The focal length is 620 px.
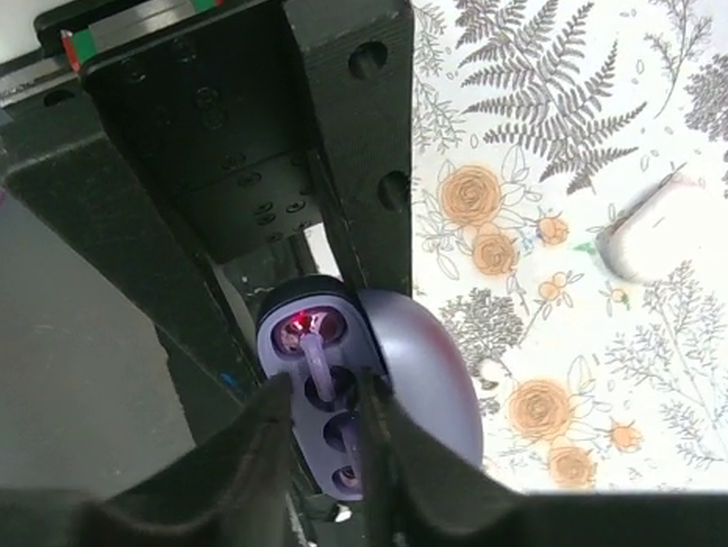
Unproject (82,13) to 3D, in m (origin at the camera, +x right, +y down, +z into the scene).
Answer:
(-0.051, -0.047, 0.110)

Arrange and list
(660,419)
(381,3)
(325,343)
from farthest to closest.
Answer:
(660,419) > (325,343) > (381,3)

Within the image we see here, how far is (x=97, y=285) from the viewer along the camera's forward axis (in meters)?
0.460

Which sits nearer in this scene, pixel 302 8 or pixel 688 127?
pixel 302 8

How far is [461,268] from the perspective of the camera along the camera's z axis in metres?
0.413

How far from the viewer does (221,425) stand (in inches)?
17.35

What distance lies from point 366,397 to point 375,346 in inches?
0.82

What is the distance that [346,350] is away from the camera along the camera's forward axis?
0.147 metres

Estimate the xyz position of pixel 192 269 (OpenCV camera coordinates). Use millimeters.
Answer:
(-38, -1, 133)

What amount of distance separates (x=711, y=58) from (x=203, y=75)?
374 mm

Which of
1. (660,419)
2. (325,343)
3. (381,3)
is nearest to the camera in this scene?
(381,3)

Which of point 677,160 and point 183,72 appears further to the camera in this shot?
point 677,160

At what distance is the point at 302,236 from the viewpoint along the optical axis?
43.2cm

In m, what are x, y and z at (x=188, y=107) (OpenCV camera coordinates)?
(-0.036, -0.034, 0.127)

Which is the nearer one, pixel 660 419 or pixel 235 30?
pixel 235 30

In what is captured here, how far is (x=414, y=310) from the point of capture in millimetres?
138

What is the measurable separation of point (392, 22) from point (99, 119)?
0.177ft

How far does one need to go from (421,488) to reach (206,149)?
0.095 meters

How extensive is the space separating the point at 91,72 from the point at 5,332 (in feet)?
1.462

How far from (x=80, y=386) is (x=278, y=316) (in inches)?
15.16

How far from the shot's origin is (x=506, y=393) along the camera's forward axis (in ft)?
1.334

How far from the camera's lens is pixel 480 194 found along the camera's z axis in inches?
16.22

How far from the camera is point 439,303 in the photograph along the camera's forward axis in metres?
0.415
